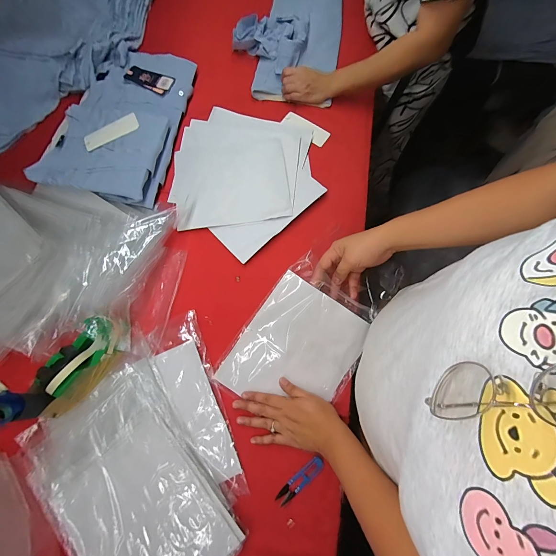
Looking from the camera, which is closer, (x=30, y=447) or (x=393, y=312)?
(x=393, y=312)

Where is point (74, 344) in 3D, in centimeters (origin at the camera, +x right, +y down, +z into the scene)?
(-38.1, 12.5, 53.3)

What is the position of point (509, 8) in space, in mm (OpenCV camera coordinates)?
(799, -930, 982)

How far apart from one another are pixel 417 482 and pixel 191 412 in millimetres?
431

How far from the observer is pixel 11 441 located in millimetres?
525

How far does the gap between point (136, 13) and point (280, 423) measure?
43.72 inches

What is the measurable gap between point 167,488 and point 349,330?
42.0cm

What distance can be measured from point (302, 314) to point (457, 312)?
0.31 m

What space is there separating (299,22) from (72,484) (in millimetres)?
1120

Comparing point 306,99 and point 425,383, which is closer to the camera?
point 425,383

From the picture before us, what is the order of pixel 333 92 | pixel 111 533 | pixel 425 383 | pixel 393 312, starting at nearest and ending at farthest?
pixel 425 383 → pixel 393 312 → pixel 111 533 → pixel 333 92

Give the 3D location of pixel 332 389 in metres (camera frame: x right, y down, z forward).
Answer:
(0.105, 0.213, 0.544)

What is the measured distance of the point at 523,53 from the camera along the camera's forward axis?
0.94 m

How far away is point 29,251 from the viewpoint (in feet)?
1.82

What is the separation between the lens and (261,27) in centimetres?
74.1

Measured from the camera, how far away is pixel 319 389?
0.55 metres

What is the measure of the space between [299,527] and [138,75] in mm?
1021

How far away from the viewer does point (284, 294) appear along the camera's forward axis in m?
0.52

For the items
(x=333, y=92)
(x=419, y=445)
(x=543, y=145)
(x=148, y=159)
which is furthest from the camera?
(x=543, y=145)

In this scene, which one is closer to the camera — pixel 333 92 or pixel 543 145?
pixel 333 92

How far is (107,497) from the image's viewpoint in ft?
1.61

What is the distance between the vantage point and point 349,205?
645 mm

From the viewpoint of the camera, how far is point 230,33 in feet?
2.53
